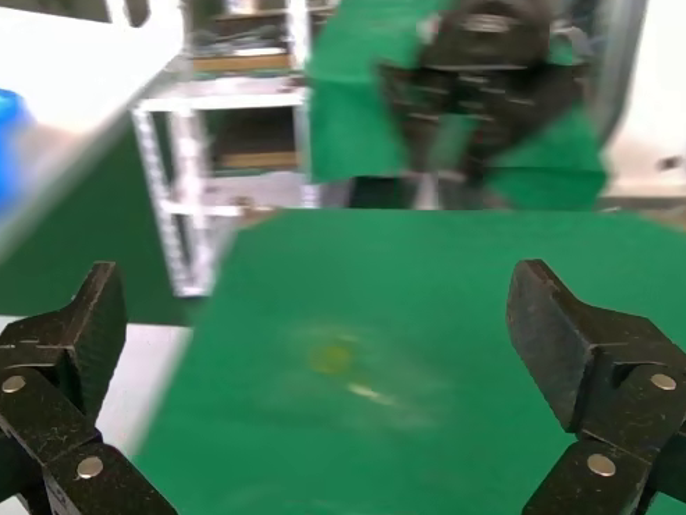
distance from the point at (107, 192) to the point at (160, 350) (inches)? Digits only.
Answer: 69.9
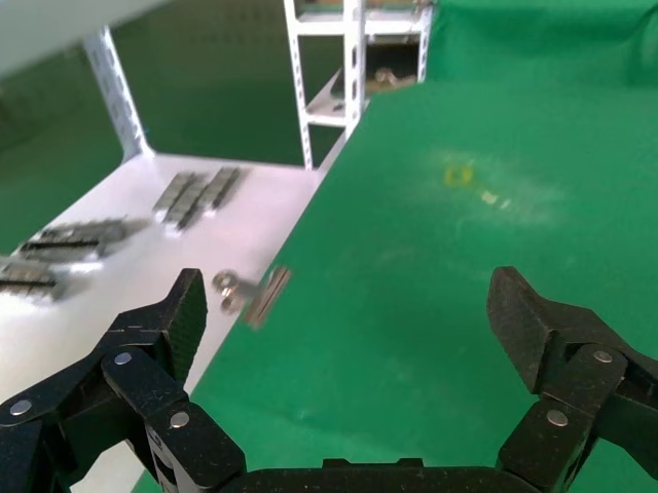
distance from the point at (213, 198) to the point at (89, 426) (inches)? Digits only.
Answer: 22.8
